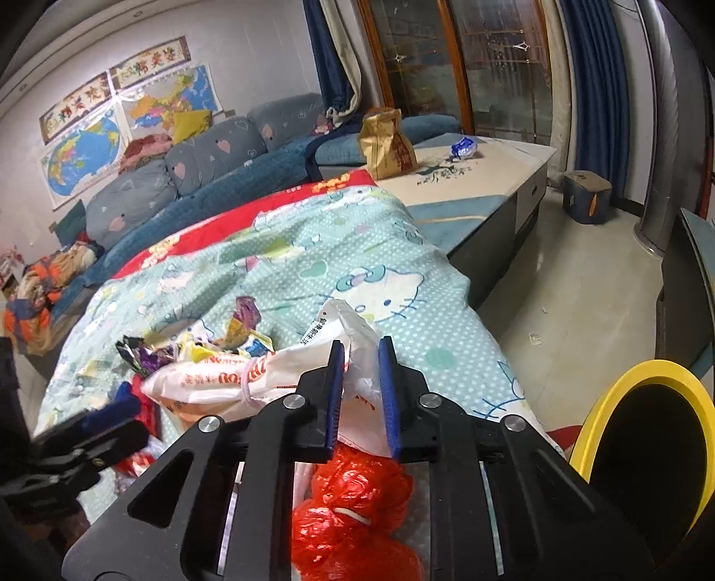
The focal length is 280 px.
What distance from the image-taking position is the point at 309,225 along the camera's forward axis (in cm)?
39.7

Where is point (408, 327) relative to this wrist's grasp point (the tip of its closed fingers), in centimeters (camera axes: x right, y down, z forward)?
(4.1, -0.2, 9.1)

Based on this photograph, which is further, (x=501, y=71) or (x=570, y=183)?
(x=501, y=71)

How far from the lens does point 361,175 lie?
559 millimetres

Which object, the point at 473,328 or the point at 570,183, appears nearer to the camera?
the point at 473,328

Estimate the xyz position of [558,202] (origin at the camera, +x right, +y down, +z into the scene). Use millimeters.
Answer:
(1298, -532, 1372)

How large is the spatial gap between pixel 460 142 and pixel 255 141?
208.8 centimetres

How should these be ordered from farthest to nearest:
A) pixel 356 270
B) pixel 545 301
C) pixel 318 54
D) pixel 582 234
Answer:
pixel 318 54
pixel 582 234
pixel 545 301
pixel 356 270

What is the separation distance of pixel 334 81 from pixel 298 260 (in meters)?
2.585

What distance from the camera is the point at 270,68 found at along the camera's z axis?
7.660ft

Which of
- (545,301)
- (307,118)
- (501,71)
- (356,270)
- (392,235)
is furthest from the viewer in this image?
(307,118)

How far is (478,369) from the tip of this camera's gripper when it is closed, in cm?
10.6

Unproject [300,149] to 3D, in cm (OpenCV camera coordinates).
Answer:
(-46.4, -111.6, 204.4)

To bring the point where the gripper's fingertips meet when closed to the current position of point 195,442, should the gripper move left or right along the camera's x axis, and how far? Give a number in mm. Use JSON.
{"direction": "left", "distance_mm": 46}

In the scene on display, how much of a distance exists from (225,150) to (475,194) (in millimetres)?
2345

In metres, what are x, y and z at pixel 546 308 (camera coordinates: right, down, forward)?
(0.704, 0.087, 0.852)

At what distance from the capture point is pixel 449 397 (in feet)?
0.550

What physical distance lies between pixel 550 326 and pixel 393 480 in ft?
3.132

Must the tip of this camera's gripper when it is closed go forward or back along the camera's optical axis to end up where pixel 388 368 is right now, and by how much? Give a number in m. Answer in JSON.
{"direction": "back", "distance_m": 0.032}

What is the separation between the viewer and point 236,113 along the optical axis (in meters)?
2.347

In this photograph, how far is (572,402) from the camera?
569 mm

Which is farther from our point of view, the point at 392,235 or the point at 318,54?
the point at 318,54

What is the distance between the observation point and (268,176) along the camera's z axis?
1880 mm

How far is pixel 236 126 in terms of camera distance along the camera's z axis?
2191 mm

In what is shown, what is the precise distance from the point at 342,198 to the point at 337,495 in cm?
43.2

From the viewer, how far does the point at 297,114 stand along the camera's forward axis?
97.45 inches

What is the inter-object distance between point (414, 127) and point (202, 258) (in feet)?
5.543
